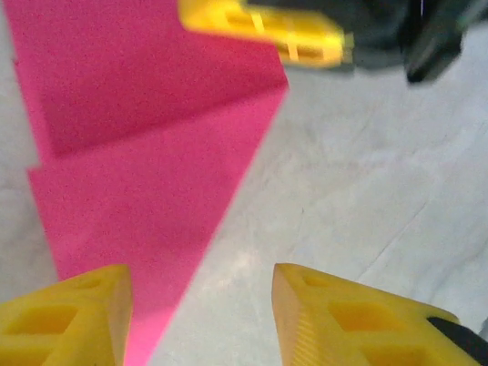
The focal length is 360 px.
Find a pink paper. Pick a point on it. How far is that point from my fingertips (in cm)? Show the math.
Where the fingertips would meet: pixel (201, 284), depth ~ 9.3 cm
Pink paper: pixel (150, 113), depth ~ 14.2 cm
Forward = object depth - fingertip depth = 14.2 - 9.3 = 4.9 cm
Right of the fingertips ~ -2.0 cm
Down from the fingertips ~ -4.9 cm
Distance = sqrt(forward**2 + right**2 + down**2) = sqrt(4.9**2 + (-2.0)**2 + (-4.9)**2) = 7.2 cm
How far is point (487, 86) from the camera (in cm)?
28.2
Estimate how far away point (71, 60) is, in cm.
13.9
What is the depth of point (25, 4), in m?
0.137
